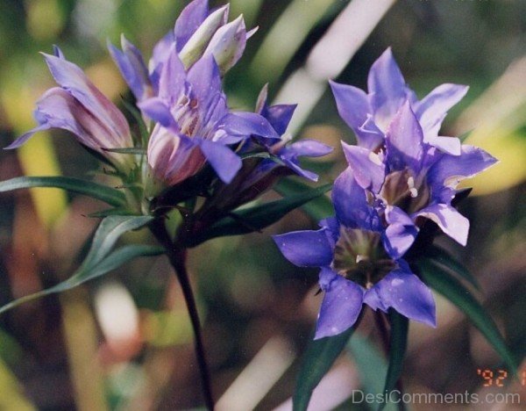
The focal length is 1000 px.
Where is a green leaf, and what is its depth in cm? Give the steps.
Position in the image: (257, 216)
Opposite edges: (187, 244), (330, 186)
Size in pixels = sqrt((330 - 187)^2 + (244 - 186)^2) = 154 px
Physical size: about 4.7 cm
Distance = focal length * physical size / size in pixels = 1000 * 4.7 / 154 = 30.5 cm
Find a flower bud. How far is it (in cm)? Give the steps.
Position in the image: (202, 37)
Opposite edges: (182, 62), (227, 4)
Size in pixels = sqrt((227 - 182)^2 + (62 - 4)^2) = 73 px
Physical size: about 2.0 cm
Distance = focal length * physical size / size in pixels = 1000 * 2.0 / 73 = 27.4 cm
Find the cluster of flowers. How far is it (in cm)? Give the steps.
Position in the image: (385, 199)
Opposite edges: (343, 331), (414, 94)
Size in pixels = sqrt((414 - 343)^2 + (331 - 94)^2) = 247 px
Physical size: about 6.9 cm
Distance = focal length * physical size / size in pixels = 1000 * 6.9 / 247 = 27.9 cm
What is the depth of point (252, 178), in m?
0.295
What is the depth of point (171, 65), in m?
0.264
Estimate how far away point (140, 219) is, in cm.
27.7
